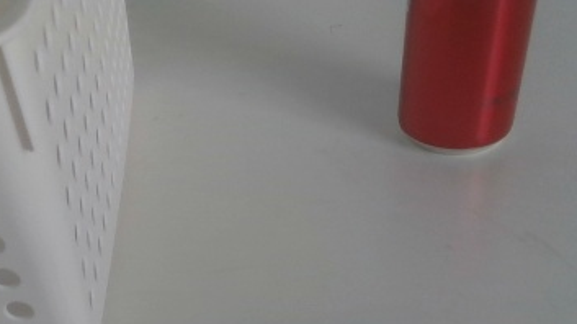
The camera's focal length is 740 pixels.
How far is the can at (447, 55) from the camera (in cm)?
33.1
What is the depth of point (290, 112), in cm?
42.2
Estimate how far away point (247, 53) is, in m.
0.484
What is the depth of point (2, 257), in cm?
24.3
